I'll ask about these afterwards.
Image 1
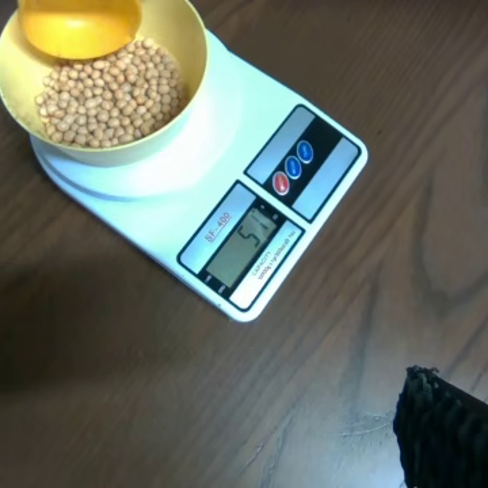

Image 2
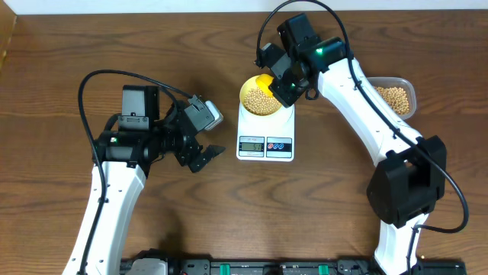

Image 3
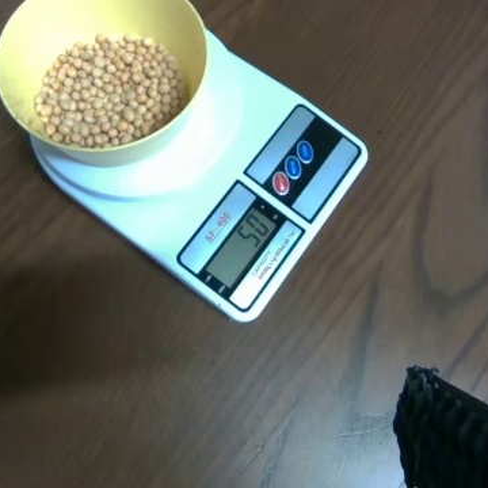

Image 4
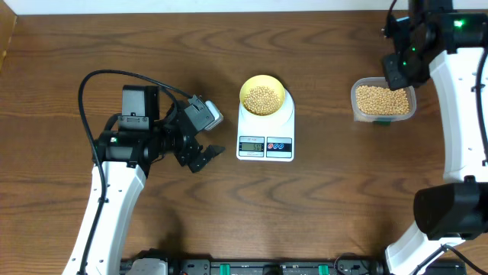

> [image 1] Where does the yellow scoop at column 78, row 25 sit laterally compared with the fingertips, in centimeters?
7.0 left
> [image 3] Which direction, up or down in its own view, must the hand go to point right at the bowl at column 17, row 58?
up
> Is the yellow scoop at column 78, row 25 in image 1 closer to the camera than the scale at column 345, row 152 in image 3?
yes
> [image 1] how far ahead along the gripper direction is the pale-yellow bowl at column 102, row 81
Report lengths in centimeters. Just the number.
22.5
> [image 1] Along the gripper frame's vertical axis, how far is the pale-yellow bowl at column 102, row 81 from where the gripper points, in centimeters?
4.2 up
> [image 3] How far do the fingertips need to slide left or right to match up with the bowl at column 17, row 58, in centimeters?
10.6 left
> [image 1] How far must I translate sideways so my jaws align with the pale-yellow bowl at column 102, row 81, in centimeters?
5.9 left
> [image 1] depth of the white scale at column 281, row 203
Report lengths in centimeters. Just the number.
28.6
